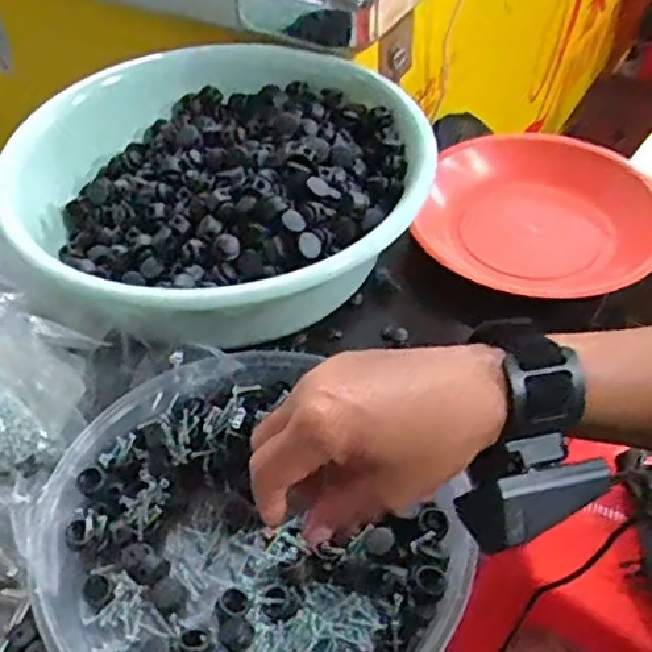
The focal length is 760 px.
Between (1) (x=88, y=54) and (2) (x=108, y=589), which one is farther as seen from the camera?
(1) (x=88, y=54)

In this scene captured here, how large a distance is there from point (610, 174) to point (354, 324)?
0.876ft

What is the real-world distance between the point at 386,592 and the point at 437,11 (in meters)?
0.572

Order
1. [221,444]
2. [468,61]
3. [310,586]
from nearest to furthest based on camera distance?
[310,586] < [221,444] < [468,61]

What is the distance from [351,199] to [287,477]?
234 mm

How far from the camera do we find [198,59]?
2.068 feet

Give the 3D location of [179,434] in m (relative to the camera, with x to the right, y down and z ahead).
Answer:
(-0.090, 0.067, 0.460)

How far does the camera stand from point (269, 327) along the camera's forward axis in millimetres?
518

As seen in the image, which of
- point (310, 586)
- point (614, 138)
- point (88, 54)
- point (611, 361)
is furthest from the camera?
point (614, 138)

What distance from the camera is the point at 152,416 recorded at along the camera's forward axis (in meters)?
0.472

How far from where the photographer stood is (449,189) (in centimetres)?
61.1

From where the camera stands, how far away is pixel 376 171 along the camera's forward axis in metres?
0.548

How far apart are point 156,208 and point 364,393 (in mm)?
265

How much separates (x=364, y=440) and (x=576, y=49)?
4.467 ft

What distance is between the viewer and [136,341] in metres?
0.501

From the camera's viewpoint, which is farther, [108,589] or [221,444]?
[221,444]

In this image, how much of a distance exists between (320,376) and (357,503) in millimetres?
60

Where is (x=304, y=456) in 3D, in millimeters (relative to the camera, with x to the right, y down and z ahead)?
(-9, 57, 326)

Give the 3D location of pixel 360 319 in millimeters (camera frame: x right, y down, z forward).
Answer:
(25, -4, 558)

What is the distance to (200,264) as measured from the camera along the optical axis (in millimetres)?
486

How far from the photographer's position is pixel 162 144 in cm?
59.7

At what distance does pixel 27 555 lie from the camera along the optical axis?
1.279 feet

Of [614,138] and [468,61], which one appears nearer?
[468,61]
